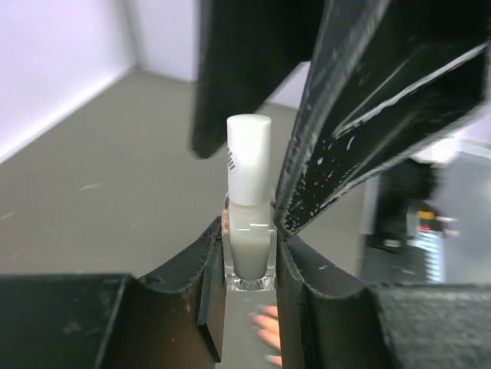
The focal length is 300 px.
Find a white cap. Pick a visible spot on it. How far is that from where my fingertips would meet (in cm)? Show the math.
Where the fingertips would meet: at (251, 223), depth ≈ 14.9 cm
White cap: at (248, 130), depth ≈ 9.5 cm
Forward = object depth - fingertip depth = 9.5 - 14.9 = -5.4 cm
Right of the fingertips ≈ -0.1 cm
Down from the fingertips ≈ -3.6 cm
Distance = sqrt(forward^2 + right^2 + down^2) = sqrt((-5.4)^2 + (-0.1)^2 + (-3.6)^2) = 6.5 cm
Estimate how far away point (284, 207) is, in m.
0.094
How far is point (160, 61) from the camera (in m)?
0.892
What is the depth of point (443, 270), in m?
0.485
